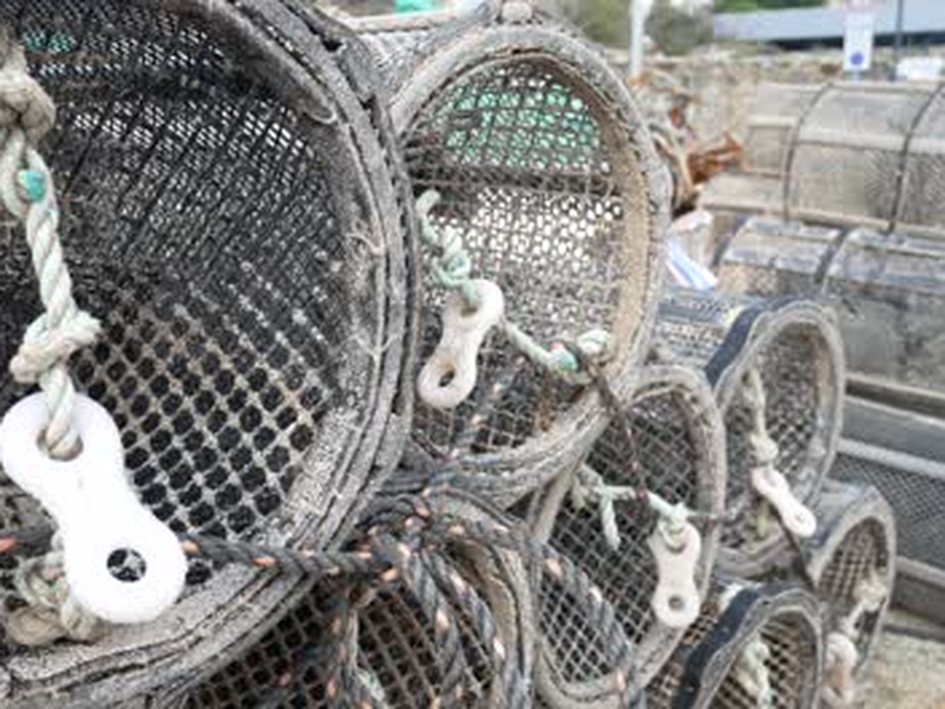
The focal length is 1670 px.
**Tell me the distance between the green rope at pixel (465, 286) and the white plastic cleat at pixel (95, 511). Roughly is fine.**
Close to 368 millimetres.

**Need to know how long the white plastic cleat at pixel (95, 511) is before moving on. Roughly is fine.**
124 millimetres, roughly.

**Which one is closer up, the green rope at pixel (465, 286) or the white plastic cleat at pixel (95, 511)?**
I'd say the white plastic cleat.

**what is distance of the stacked lobster pot at pixel (763, 412) to the camera
Roughly is fine.**
It's 1604 millimetres away.

